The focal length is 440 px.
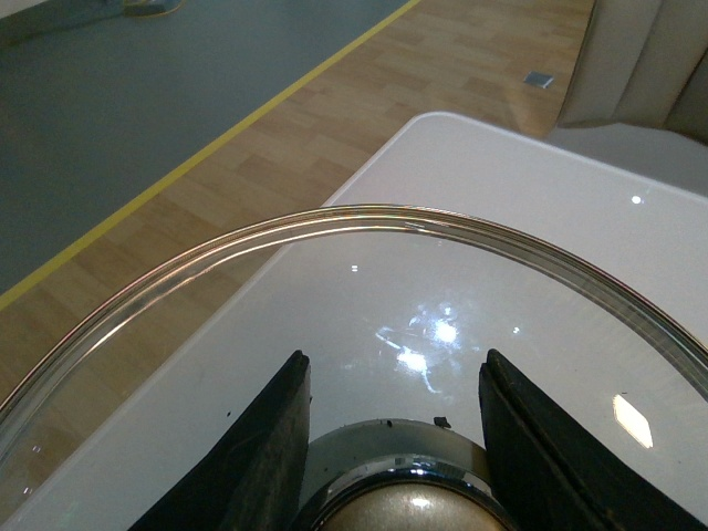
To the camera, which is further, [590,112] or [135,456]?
[590,112]

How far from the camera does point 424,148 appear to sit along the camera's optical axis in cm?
55.8

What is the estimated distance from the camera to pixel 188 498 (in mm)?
59

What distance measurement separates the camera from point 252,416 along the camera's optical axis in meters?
0.075

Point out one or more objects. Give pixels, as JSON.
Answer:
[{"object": "glass lid", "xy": [443, 289]}]

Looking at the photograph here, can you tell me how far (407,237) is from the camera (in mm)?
176

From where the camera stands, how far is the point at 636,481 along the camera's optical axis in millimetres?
63

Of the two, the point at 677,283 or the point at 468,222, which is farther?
the point at 677,283

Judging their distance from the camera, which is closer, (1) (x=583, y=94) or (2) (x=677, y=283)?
(2) (x=677, y=283)

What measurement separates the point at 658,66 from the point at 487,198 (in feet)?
2.652

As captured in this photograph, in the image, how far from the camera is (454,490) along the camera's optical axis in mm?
74

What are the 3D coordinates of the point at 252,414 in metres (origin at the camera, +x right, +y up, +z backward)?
(-0.017, -0.025, -0.076)

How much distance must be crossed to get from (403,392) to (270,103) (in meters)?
1.930

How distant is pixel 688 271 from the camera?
427mm

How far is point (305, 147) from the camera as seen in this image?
1.823 meters

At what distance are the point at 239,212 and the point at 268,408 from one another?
1.583m

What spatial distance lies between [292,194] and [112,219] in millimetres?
651

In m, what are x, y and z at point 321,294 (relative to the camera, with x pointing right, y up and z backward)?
(-0.030, -0.022, -0.418)
